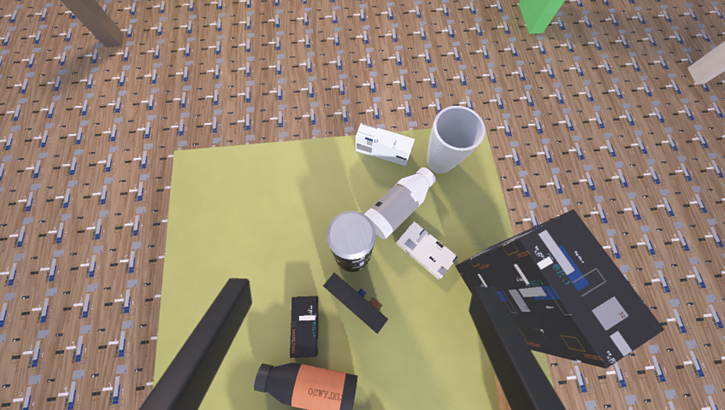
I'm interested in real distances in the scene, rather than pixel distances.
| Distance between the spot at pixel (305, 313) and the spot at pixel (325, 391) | 4 inches |
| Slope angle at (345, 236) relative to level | 0 degrees |
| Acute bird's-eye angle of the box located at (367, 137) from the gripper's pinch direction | 17 degrees |
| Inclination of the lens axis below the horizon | 72 degrees |
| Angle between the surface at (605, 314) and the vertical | 90 degrees |
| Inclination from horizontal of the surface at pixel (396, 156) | 90 degrees |
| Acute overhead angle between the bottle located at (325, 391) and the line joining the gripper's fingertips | 8 degrees |
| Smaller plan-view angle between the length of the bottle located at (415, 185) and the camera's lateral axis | 45 degrees |
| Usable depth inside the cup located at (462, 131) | 4 inches |
